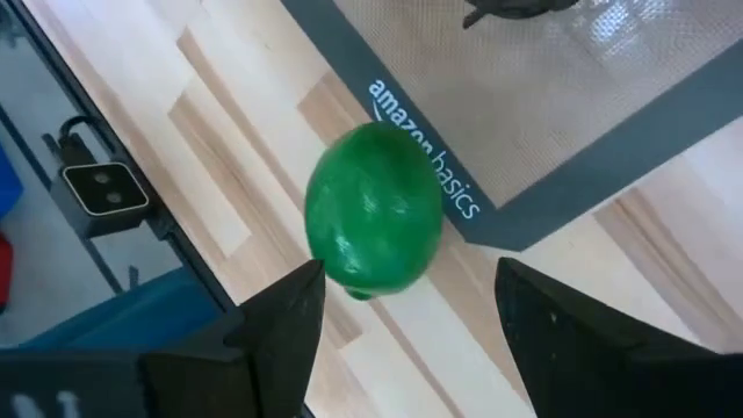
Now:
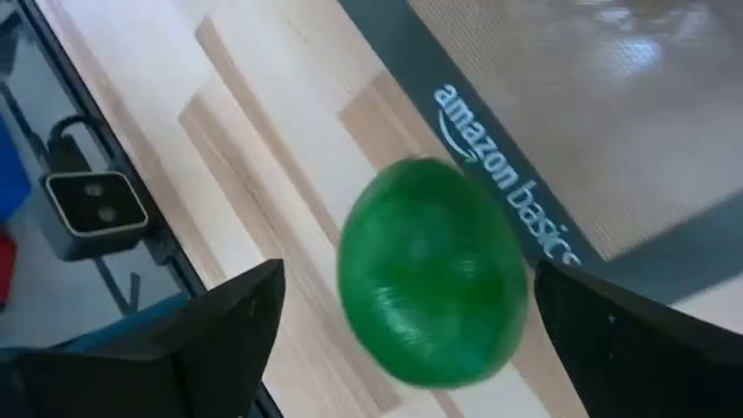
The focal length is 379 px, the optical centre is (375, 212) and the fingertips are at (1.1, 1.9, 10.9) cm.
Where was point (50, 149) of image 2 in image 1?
[61, 145]
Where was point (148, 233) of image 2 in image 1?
[149, 213]
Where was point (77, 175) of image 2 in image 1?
[86, 167]
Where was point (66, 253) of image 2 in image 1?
[86, 231]
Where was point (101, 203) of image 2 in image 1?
[109, 189]
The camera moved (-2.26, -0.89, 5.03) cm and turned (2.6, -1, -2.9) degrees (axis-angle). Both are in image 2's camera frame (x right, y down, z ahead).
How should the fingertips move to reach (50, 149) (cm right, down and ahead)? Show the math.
Match in image 1: (61, 145)
Lens distortion: small
Without the rotation = (61, 145) rotated by (-2.6, 1, 2.9) degrees = (78, 148)
Parallax in x = 78 - 50 = 28 px
Pixels from centre = 78 - 375 = -297 px
Depth = (focal length * move right - pixels from centre * move ahead) / parallax = (379 * (-2.26) - (-297) * 5.03) / 28 = (-856.54 - (-1493.91)) / 28 = 637.37 / 28 = 22.8 cm
Right of the camera ~ -19.9 cm
Down from the camera ~ -3.8 cm
From the fingertips = (right, down, depth) - fingertips = (-19.9, -3.8, 22.8) - (1.1, 1.9, 10.9) = (-21.0, -5.7, 11.9) cm
Is that point where the fingertips would close? no
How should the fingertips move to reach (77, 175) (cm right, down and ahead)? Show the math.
Match in image 1: (86, 167)
Lens distortion: small
Without the rotation = (86, 167) rotated by (-2.6, 1, 2.9) degrees = (100, 171)
Parallax in x = 100 - 77 = 23 px
Pixels from centre = 100 - 375 = -275 px
Depth = (focal length * move right - pixels from centre * move ahead) / parallax = (379 * (-2.26) - (-275) * 5.03) / 23 = (-856.54 - (-1383.25)) / 23 = 526.71 / 23 = 22.9 cm
Right of the camera ~ -18.3 cm
Down from the camera ~ -2.2 cm
From the fingertips = (right, down, depth) - fingertips = (-18.3, -2.2, 22.9) - (1.1, 1.9, 10.9) = (-19.4, -4.1, 12.0) cm
Is that point where the fingertips would close? no
